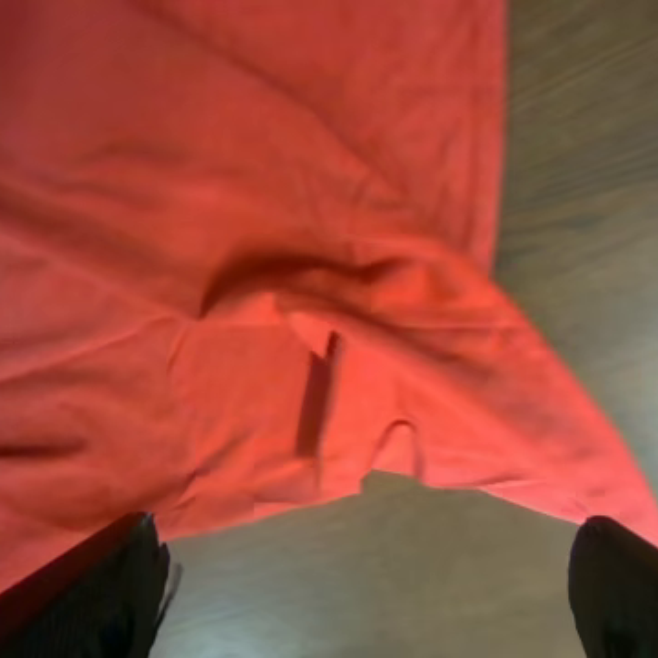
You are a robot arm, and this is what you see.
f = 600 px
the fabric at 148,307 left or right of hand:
left
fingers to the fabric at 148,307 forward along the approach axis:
26 cm
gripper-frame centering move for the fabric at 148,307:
left by 13 cm, then down by 7 cm
